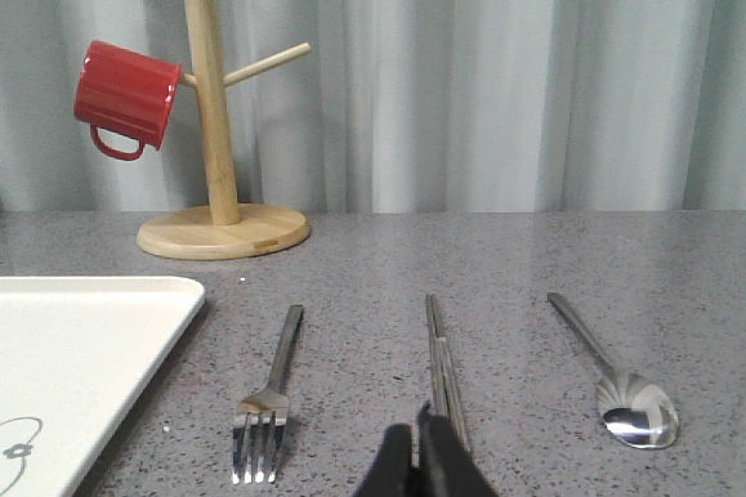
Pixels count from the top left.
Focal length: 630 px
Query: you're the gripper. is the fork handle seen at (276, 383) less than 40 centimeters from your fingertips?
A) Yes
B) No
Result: A) Yes
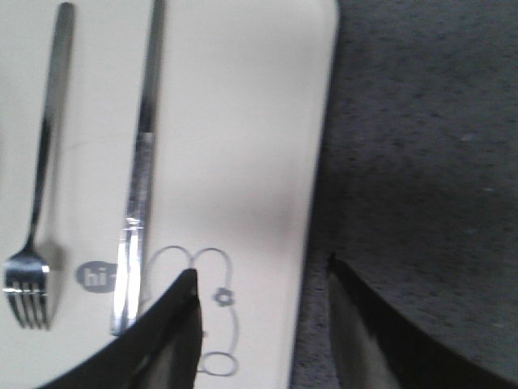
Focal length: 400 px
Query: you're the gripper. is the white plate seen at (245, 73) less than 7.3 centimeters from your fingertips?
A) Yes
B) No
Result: B) No
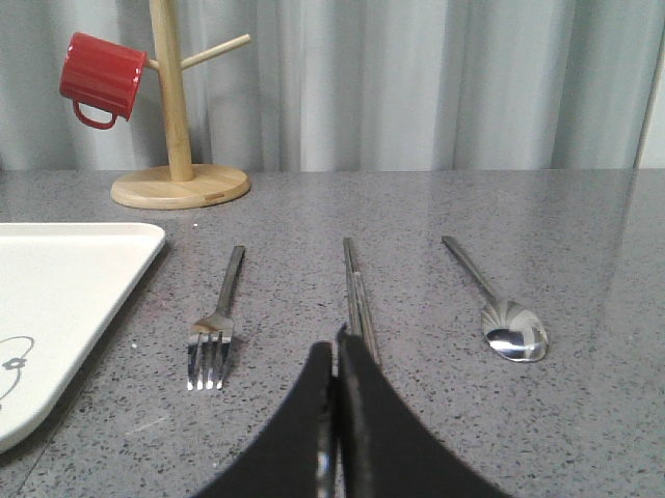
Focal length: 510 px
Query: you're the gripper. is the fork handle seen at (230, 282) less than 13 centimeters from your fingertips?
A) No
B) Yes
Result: A) No
